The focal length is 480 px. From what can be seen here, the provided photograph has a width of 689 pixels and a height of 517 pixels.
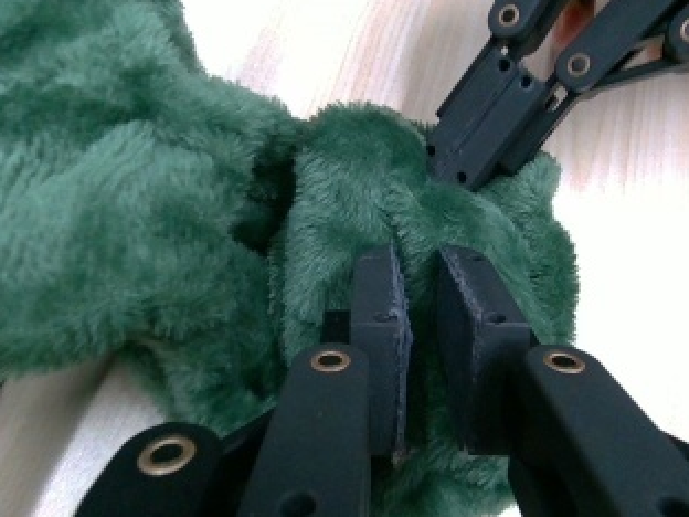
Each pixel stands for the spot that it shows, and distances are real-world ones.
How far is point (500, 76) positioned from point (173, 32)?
0.259ft

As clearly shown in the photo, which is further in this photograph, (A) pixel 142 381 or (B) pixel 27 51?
(A) pixel 142 381

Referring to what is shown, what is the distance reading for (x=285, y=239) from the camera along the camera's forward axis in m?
0.103

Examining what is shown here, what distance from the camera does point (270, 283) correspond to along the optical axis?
0.354 ft

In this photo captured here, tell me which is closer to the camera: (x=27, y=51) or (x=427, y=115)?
(x=27, y=51)

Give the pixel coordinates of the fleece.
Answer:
(73, 213)

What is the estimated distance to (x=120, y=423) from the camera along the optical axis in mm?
121

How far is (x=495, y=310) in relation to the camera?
7.7 centimetres

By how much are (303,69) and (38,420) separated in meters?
0.130

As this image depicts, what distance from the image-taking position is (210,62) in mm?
165

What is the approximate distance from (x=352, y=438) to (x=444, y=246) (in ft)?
0.173

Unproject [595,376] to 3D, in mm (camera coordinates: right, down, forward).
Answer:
(35, 16, 64)

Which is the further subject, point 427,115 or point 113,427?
point 427,115

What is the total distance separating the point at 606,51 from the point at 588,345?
0.081 metres

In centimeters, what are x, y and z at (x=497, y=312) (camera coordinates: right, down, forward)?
(2.5, 0.9, 7.6)

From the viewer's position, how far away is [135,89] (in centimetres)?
10.1

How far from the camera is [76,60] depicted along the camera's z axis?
3.88 inches

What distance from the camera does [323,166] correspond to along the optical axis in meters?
0.100
